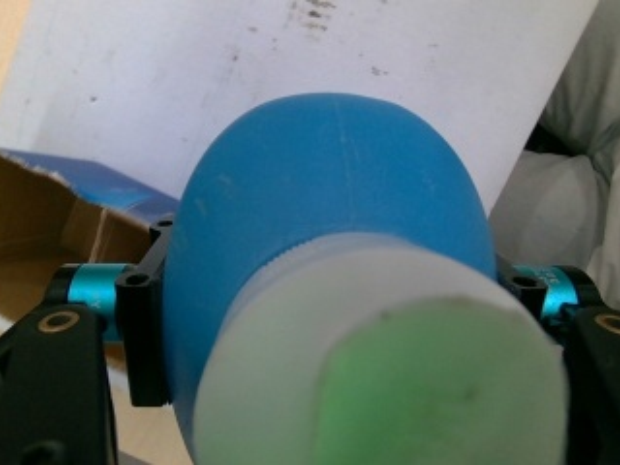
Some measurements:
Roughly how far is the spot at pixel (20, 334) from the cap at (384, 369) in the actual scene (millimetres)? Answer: The distance of the spot at pixel (20, 334) from the cap at (384, 369) is about 67 millimetres.
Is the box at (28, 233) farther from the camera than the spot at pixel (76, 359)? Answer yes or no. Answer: Yes.
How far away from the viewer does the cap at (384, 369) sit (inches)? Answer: From the viewpoint of this photo, the cap at (384, 369) is 2.3 inches away.
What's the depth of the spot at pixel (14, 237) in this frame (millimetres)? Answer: In this image, the depth of the spot at pixel (14, 237) is roughly 336 millimetres.
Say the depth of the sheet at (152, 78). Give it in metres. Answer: Relative to the camera, the sheet at (152, 78) sits at a depth of 0.406 metres.
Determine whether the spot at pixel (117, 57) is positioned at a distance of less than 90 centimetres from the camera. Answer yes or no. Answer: Yes.
